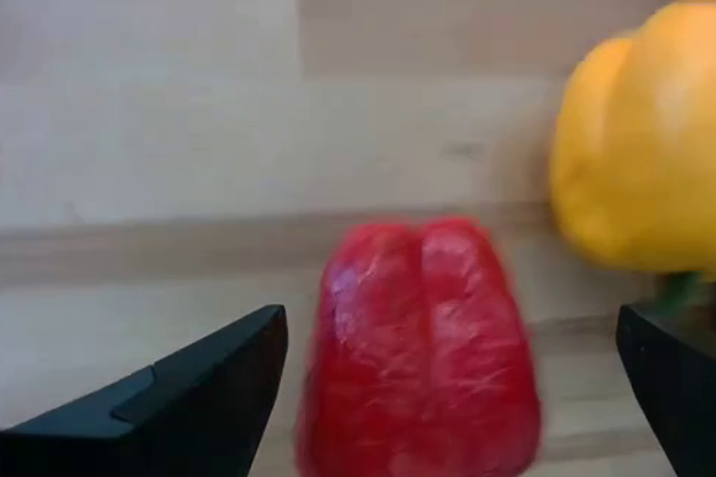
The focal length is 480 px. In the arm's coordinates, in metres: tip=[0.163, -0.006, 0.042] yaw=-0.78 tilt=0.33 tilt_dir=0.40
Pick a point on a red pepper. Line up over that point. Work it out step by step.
Red pepper: at (422, 361)
Where the gripper would land: (467, 333)
Gap right in the image ≈ -0.010 m
Gap up in the image ≈ -0.006 m
Image right, in the arm's axes = (cos(yaw), sin(yaw)) = (cos(-0.78), sin(-0.78)) = (0.711, -0.703)
Image up, in the arm's axes = (-sin(yaw), cos(yaw)) = (0.703, 0.711)
Move = gap right × image right + gap up × image up = -0.010 × (0.711, -0.703) + (-0.006) × (0.703, 0.711) = (-0.011, 0.003) m
Goal = tip + move = (0.163, -0.006) + (-0.011, 0.003) = (0.152, -0.003) m
Length of the move = √((-0.011)² + 0.003²) = 0.011 m
Already lined up (within 0.02 m)? 0.011 < 0.02, so yes
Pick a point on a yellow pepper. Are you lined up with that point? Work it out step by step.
Yellow pepper: at (715, 137)
Where the gripper would land: (467, 333)
Gap right in the image ≈ 0.060 m
Gap up in the image ≈ 0.046 m
Image right, in the arm's axes = (cos(yaw), sin(yaw)) = (cos(-0.78), sin(-0.78)) = (0.711, -0.703)
Image up, in the arm's axes = (-sin(yaw), cos(yaw)) = (0.703, 0.711)
Move = gap right × image right + gap up × image up = 0.060 × (0.711, -0.703) + 0.046 × (0.703, 0.711) = (0.075, -0.009) m
Goal = tip + move = (0.163, -0.006) + (0.075, -0.009) = (0.238, -0.015) m
Length of the move = √(0.075² + (-0.009)²) = 0.076 m
Lined up (within 0.02 m)? 0.076 ≥ 0.02, so no
